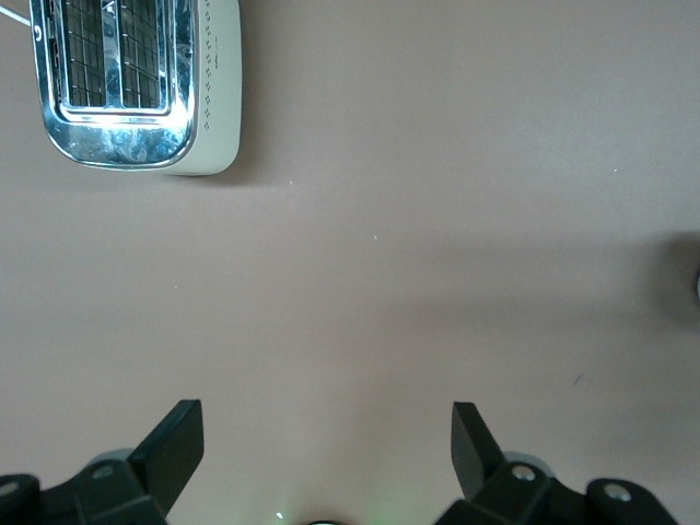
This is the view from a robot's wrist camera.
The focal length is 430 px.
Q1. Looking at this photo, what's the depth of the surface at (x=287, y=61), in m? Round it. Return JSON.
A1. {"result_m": 0.56}

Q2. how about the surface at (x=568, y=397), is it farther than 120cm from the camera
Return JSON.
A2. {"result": false}

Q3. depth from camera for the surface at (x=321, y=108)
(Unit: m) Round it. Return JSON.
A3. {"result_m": 0.57}

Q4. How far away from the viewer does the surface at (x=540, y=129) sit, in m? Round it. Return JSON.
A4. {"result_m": 0.57}

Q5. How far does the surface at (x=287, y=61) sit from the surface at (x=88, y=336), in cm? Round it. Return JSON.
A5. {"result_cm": 49}

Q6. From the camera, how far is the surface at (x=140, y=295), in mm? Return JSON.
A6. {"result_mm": 619}

